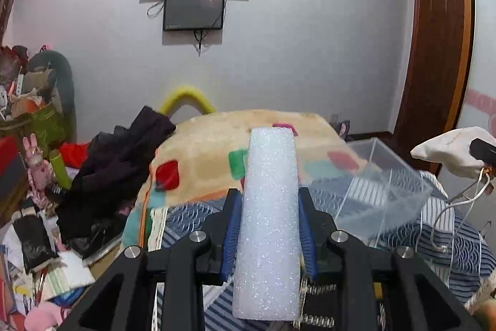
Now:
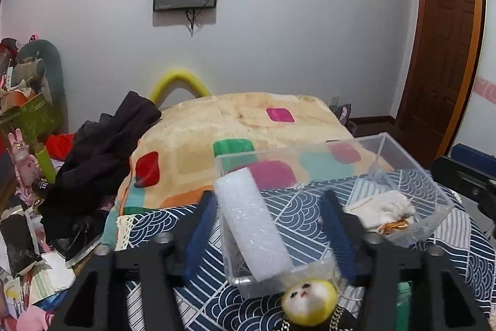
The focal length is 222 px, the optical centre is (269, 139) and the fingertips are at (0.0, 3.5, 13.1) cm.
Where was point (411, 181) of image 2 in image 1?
[400, 177]
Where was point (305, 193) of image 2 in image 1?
[312, 187]
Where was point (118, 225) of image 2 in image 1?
[151, 219]
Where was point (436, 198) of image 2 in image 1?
[422, 189]
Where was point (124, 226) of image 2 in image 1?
[158, 220]
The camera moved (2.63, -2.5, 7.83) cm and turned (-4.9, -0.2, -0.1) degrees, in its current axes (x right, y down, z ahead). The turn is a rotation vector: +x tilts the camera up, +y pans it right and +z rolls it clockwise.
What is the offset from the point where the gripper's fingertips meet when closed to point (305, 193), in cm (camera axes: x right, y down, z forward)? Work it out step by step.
Same point in image 1: (312, 187)
Lens distortion: small
Corrected for the turn = (312, 187) rotated by (4.9, 0.2, 0.1) degrees = (312, 168)
Shift in y = 168 - 193 = -25 px
Pixels from centre = 168 - 139 = 29 px
Depth = (focal length * move down - pixels from centre * move ahead) / shift = (222 * (-2.5) - 29 * 7.83) / (-25) = (-555 - 227.07) / (-25) = -782.07 / (-25) = 31.3 cm
Right of the camera ≈ 5.2 cm
Down from the camera ≈ 7.8 cm
From the fingertips = (right, down, depth) - fingertips = (5.2, 7.8, 31.3) - (0.0, 3.5, 13.1) = (5.2, 4.3, 18.2) cm
Would the fingertips close on that exact spot? no
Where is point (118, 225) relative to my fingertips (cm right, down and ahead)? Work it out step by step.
Same point in image 1: (151, 219)
Lens distortion: too large to triangulate
Estimated depth ≈ 24.9 cm
Right of the camera ≈ -22.0 cm
Down from the camera ≈ 12.5 cm
From the fingertips = (right, down, depth) - fingertips = (-22.0, 12.5, 24.9) - (0.0, 3.5, 13.1) = (-22.0, 9.0, 11.8) cm
Would the fingertips close on that exact spot? no
